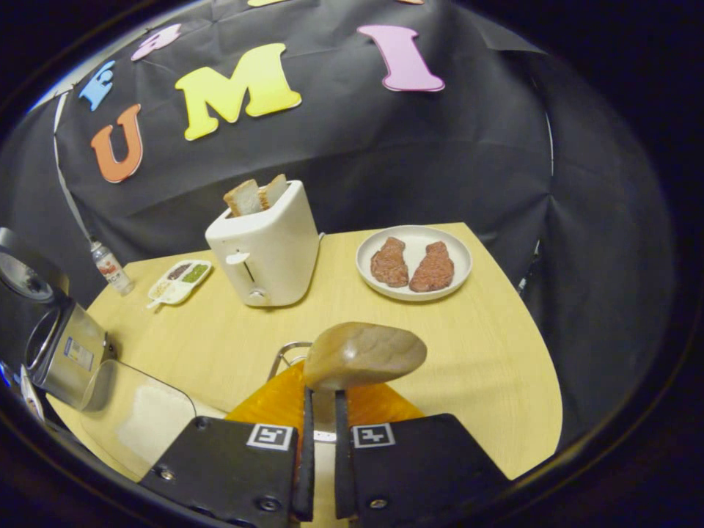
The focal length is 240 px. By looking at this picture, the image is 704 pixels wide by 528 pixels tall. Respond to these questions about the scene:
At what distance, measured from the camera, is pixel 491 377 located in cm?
20.4

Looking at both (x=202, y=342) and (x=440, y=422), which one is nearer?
(x=440, y=422)

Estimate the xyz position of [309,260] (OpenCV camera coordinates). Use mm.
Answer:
(-72, -6, 400)

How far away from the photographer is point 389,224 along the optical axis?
26.16 inches

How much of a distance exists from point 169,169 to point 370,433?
2.683 ft

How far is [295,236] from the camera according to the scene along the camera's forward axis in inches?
13.60

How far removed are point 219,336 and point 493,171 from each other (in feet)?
2.64

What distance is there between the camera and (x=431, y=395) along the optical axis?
20.4 cm

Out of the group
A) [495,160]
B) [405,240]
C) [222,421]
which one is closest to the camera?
[222,421]

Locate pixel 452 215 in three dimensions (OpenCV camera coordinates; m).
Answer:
(0.301, -0.160, 0.647)

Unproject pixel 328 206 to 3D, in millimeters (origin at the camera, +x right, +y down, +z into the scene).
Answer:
(-62, -179, 625)

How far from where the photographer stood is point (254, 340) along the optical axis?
301mm

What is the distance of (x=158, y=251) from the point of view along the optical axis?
0.67 metres

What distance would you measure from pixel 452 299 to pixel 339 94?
57.4 cm

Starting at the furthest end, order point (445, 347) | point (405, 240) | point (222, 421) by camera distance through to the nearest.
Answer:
point (405, 240) → point (445, 347) → point (222, 421)

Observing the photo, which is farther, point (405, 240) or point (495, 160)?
point (495, 160)

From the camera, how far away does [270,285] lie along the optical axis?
326mm

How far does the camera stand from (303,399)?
0.09 m

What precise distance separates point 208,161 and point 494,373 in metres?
0.80

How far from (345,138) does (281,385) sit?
1.957ft

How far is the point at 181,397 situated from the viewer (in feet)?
0.64

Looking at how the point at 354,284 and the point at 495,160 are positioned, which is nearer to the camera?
the point at 354,284

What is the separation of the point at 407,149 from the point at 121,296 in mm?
938
